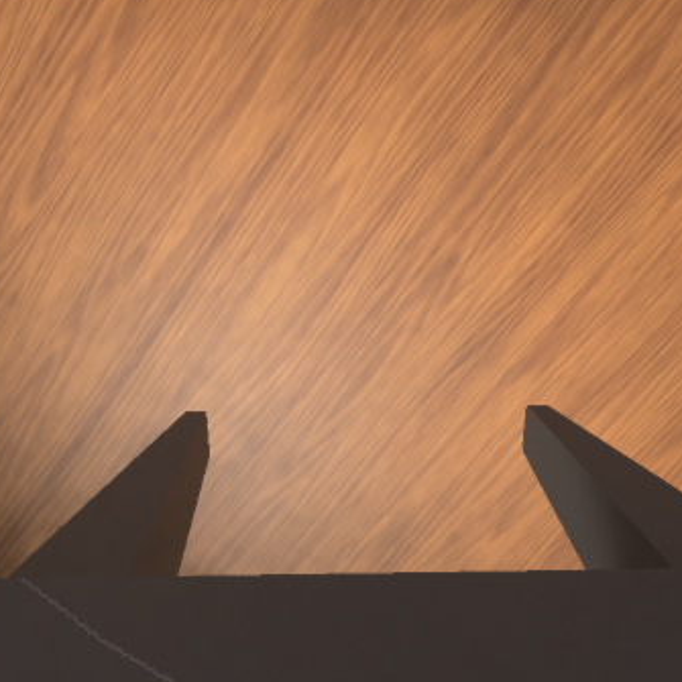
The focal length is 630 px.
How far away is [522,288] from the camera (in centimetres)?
30.0

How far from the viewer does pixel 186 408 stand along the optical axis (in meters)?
0.31

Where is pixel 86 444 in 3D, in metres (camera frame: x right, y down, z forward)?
(-0.130, 0.053, 0.319)

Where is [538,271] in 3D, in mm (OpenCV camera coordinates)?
(92, -33, 298)

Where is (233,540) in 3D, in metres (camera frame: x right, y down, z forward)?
(-0.058, 0.107, 0.340)

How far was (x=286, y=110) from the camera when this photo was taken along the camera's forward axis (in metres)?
0.27

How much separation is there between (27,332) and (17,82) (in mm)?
114

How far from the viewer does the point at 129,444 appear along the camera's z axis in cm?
31.9

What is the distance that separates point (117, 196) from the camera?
0.913 ft

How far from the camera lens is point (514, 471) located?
0.33 m

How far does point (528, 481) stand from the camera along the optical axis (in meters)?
0.34

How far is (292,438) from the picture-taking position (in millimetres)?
322

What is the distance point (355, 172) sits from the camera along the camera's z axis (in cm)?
27.9
